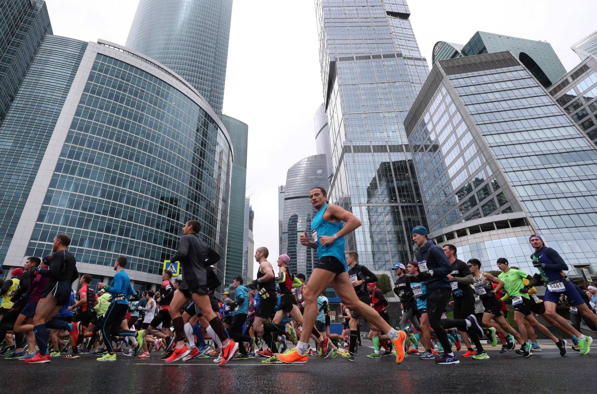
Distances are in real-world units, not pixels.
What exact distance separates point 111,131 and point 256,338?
174 ft

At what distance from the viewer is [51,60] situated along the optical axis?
6838 cm

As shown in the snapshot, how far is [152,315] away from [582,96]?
308 ft

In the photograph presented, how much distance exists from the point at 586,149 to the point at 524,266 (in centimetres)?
2526

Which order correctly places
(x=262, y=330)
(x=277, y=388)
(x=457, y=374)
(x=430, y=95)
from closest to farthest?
1. (x=277, y=388)
2. (x=457, y=374)
3. (x=262, y=330)
4. (x=430, y=95)

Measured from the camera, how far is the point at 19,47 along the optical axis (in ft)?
222

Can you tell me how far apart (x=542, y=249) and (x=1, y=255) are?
54572 millimetres

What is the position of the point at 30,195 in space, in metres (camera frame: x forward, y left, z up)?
(40.41, 36.36, 0.15)

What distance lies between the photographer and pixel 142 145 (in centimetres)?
5153

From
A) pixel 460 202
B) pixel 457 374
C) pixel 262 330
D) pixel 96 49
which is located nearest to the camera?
pixel 457 374

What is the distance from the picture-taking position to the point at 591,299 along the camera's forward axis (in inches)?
429

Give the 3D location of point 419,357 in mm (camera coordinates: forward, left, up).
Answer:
(5957, -2414, -3197)

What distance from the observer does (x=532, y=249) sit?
44.6 m

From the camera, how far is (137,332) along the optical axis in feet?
25.9

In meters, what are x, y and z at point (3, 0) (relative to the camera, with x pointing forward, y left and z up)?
(62.16, 61.51, 41.02)

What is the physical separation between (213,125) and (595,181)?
72.4 metres

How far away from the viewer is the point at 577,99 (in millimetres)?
68688

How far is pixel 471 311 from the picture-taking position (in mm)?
5531

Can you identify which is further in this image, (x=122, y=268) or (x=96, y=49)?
(x=96, y=49)

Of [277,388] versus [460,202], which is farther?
[460,202]

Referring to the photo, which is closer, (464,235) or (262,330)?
(262,330)

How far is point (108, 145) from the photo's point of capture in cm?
4791

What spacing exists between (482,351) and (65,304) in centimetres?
726
